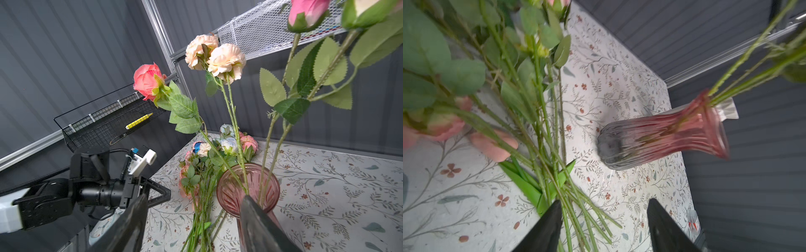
In the pointing direction, the distance still to close between the jaws and the coral rose at pixel 147,80 is twenty-three centimetres.
Aligning the fingers with the coral rose at pixel 147,80, as seen in the wrist camera, takes a vertical move of three centimetres up.
The lateral offset of the coral rose at pixel 147,80 from the gripper fingertips is nine centimetres left.
